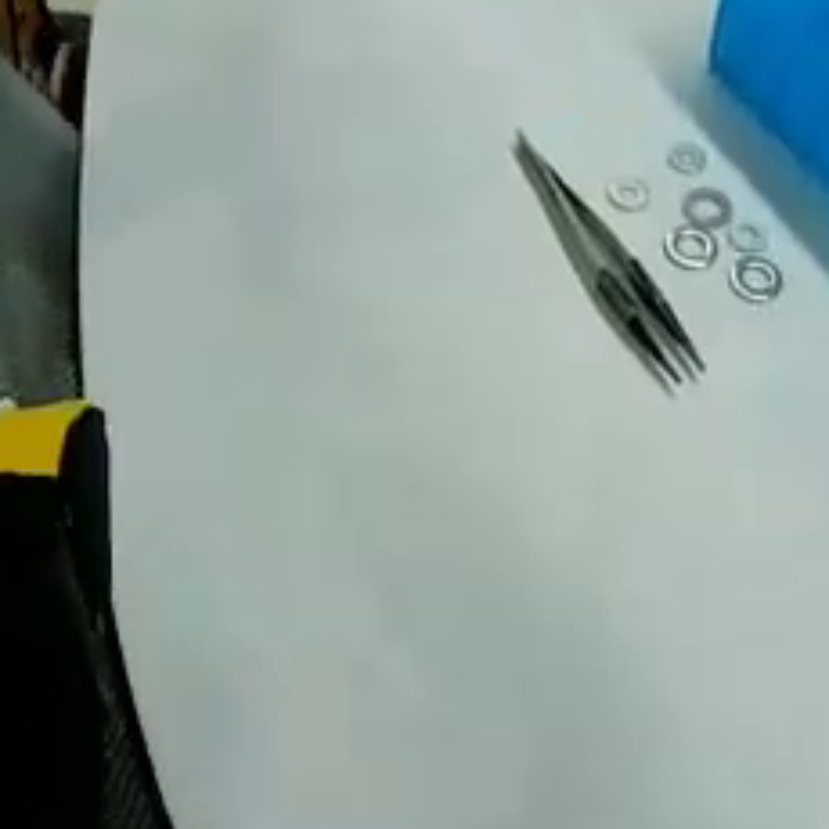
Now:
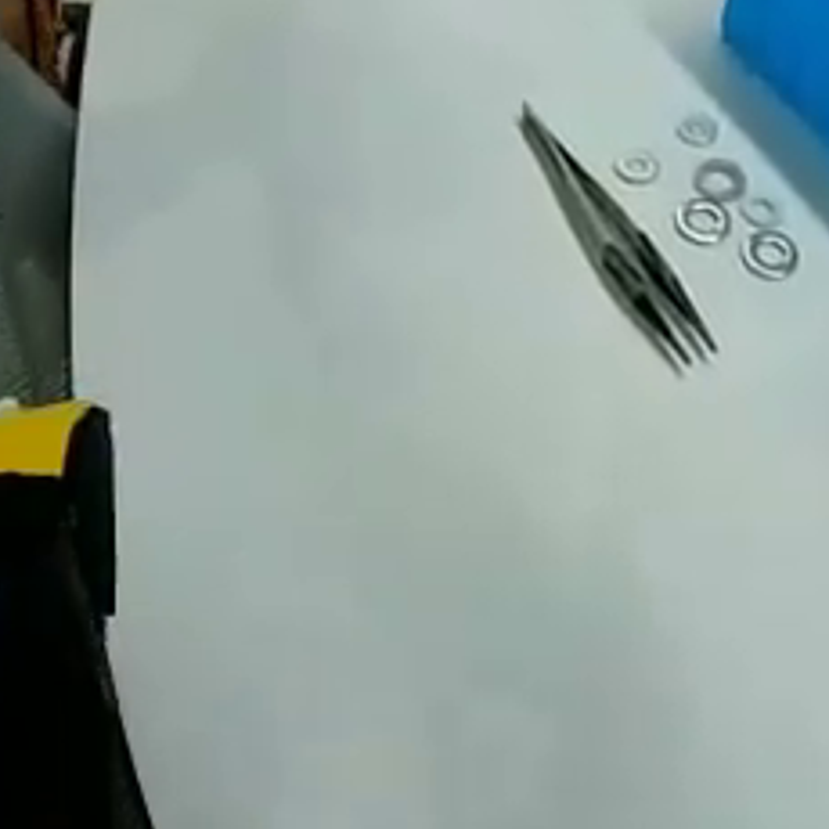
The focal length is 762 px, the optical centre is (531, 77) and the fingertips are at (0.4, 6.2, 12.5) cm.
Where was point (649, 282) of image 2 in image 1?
[641, 305]
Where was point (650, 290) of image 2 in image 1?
[641, 312]
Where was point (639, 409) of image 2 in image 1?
[627, 426]
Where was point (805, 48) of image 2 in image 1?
[790, 79]
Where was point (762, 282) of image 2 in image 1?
[748, 305]
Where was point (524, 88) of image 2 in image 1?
[517, 116]
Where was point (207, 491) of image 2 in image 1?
[210, 506]
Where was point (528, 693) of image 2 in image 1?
[520, 702]
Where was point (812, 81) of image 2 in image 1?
[797, 111]
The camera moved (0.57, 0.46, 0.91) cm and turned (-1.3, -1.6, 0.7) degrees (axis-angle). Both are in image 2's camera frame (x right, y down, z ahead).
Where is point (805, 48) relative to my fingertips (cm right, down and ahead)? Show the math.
Match in image 1: (790, 79)
Lens distortion: too large to triangulate
Depth by eye: about 28.3 cm
Right of the camera: about 10.7 cm
Down from the camera: about -1.1 cm
Offset = (right, down, depth) - fingertips = (10.7, -1.1, 28.3) - (0.4, 6.2, 12.5) = (10.3, -7.3, 15.8) cm
Would closing now pinch that exact spot? no
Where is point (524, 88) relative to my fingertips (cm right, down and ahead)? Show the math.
Match in image 1: (517, 116)
Lens distortion: too large to triangulate
Depth by eye: about 31.0 cm
Right of the camera = (x - centre x) * depth / focal length = (524 - 531) * 31.0 / 762 = -0.3 cm
Down from the camera = (y - centre y) * depth / focal length = (88 - 77) * 31.0 / 762 = 0.4 cm
Offset = (right, down, depth) - fingertips = (-0.3, 0.4, 31.0) - (0.4, 6.2, 12.5) = (-0.7, -5.8, 18.5) cm
Would closing now pinch that exact spot? no
